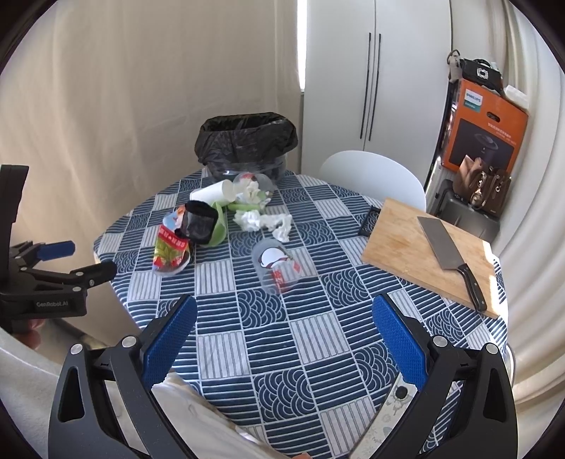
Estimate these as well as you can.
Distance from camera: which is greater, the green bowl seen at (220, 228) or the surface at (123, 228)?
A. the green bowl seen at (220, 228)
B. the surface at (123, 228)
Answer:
B
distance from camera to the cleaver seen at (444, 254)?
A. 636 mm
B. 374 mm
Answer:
B
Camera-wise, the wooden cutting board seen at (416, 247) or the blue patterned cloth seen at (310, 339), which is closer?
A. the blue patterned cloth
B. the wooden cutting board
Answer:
A
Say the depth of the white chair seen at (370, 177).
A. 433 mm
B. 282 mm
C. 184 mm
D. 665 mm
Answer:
D
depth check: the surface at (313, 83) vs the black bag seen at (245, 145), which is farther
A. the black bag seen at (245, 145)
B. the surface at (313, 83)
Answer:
B
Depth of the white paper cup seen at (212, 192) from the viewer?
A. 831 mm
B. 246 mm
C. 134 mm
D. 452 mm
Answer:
D
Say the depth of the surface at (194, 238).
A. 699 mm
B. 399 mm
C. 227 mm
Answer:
B
